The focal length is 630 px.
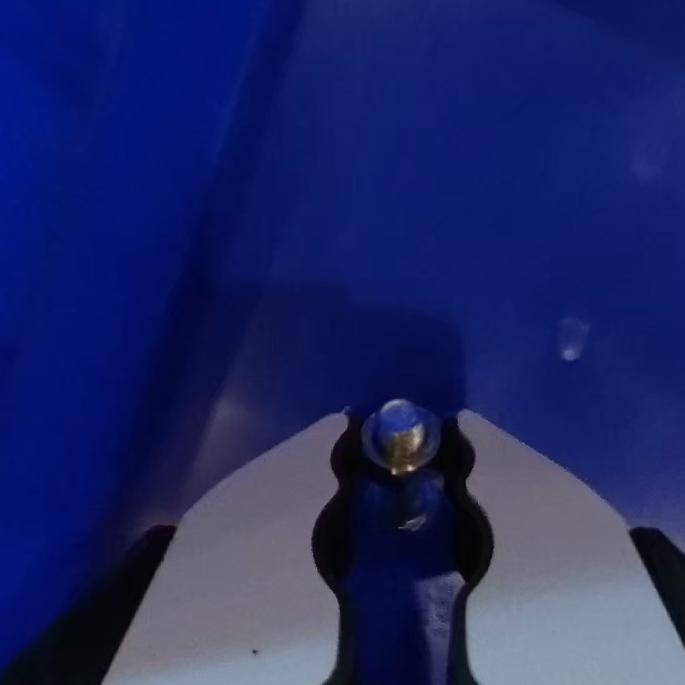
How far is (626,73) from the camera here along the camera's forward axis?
0.15 m

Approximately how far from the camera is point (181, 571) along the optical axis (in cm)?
8.3

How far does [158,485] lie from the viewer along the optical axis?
6.29 inches

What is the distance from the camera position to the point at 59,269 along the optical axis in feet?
0.38

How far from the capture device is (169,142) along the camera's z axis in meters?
0.14

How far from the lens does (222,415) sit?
159mm

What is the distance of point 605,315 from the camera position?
0.503ft

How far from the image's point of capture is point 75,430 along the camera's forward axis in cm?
13.4

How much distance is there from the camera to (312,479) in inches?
3.99
